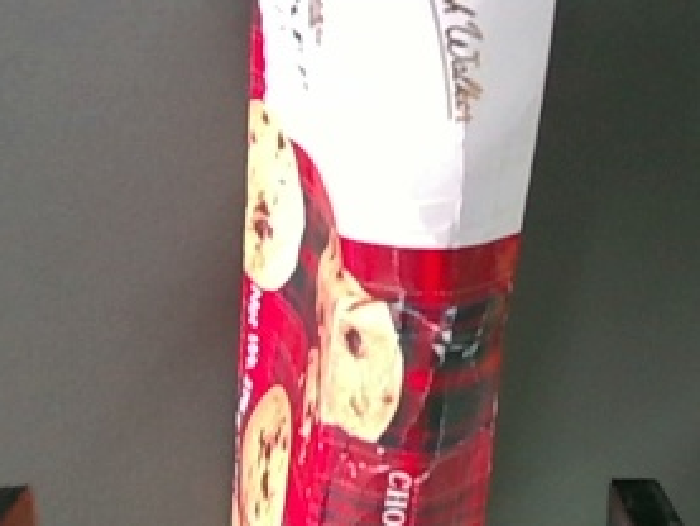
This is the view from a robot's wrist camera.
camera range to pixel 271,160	23.3 centimetres.
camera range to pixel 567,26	24.6 centimetres.
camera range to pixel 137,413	27.1 centimetres.
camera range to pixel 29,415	26.6 centimetres.
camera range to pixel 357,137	16.4 centimetres.
